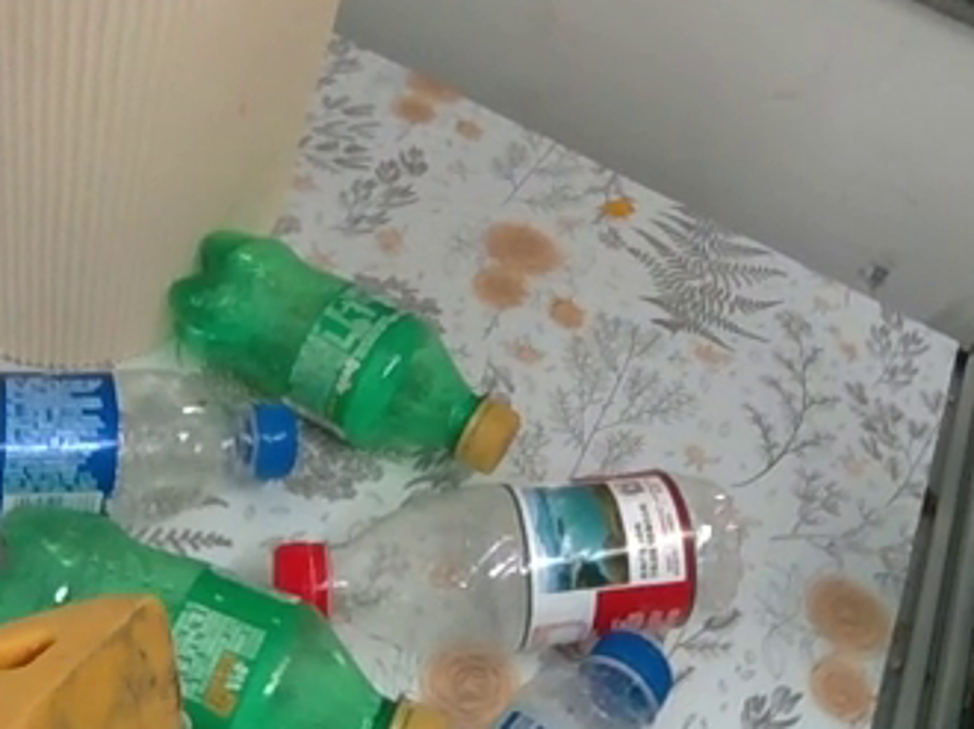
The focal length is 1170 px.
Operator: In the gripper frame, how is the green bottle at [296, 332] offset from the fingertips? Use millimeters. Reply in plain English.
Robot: The hand-frame displacement from the fingertips to the green bottle at [296, 332] is 116 millimetres left, 184 millimetres down and 354 millimetres forward.
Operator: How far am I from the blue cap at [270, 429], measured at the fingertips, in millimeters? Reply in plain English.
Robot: Distance from the fingertips to the blue cap at [270, 429]: 387 millimetres.
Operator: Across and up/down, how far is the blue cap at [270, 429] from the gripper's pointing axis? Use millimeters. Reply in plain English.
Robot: In the gripper's own frame, pointing the fingers straight at the blue cap at [270, 429] calls for a shift of 119 millimetres left and 201 millimetres down.
